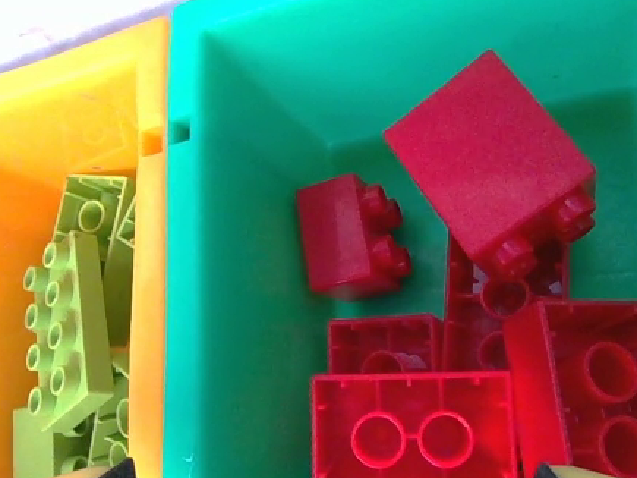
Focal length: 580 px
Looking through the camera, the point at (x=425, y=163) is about 13.6 cm away.
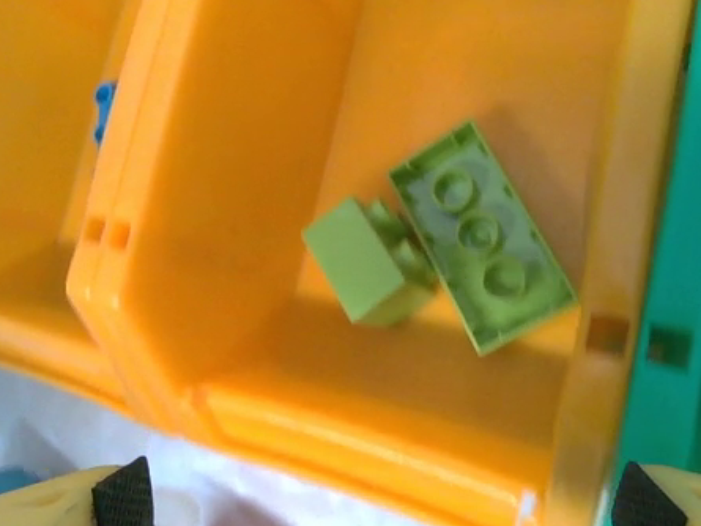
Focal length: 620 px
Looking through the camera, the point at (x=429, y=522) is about 15.7 cm away.
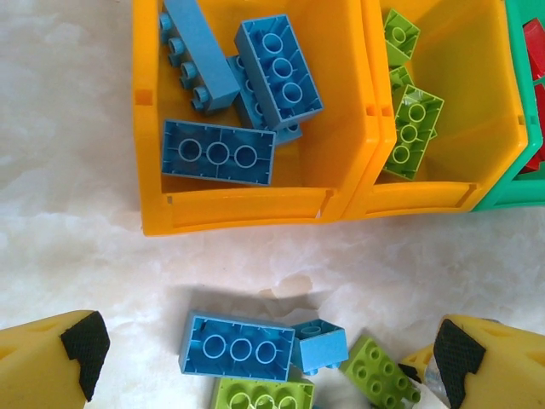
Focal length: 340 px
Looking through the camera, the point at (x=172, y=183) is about 21.2 cm away.
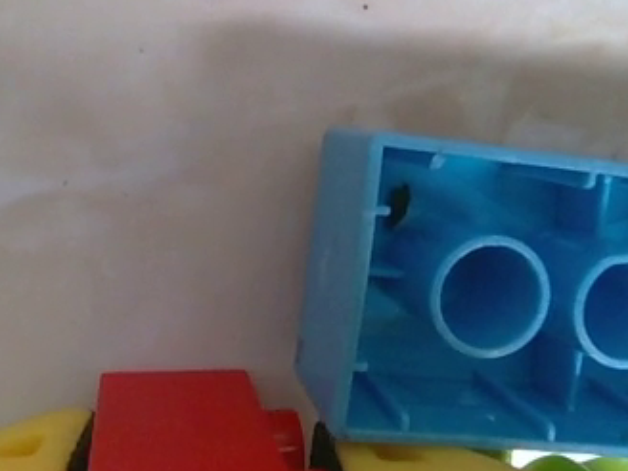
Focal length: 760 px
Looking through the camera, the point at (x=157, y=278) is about 9.6 cm away.
